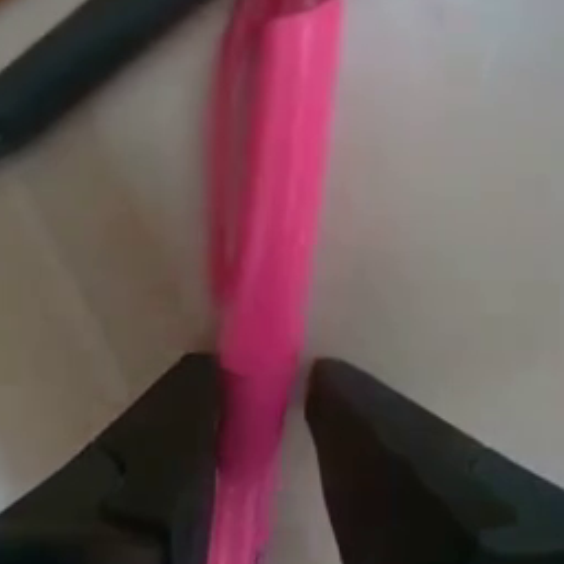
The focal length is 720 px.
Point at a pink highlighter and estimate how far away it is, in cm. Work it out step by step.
Location: (278, 58)
Opposite edges: (211, 275), (307, 287)
Size in pixels = sqrt((307 - 211)**2 + (287 - 275)**2) = 97 px
Actual size ~ 1.3 cm
Distance from the camera = focal length * actual size / size in pixels = 720 * 1.3 / 97 = 9.6 cm
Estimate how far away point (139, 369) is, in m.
0.098
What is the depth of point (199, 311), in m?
0.096
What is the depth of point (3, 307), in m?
0.097
